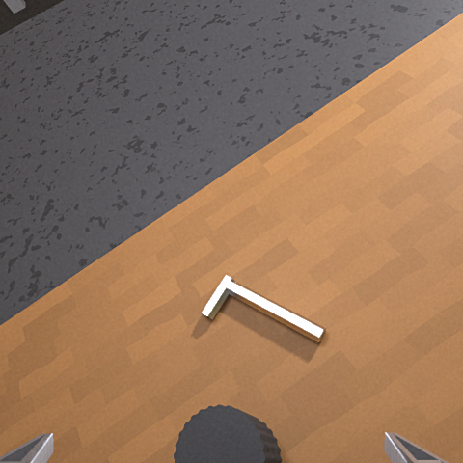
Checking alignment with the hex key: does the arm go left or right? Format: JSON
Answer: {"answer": "right"}
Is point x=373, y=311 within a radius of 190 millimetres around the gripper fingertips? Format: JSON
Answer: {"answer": true}
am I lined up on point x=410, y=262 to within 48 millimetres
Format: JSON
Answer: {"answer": false}
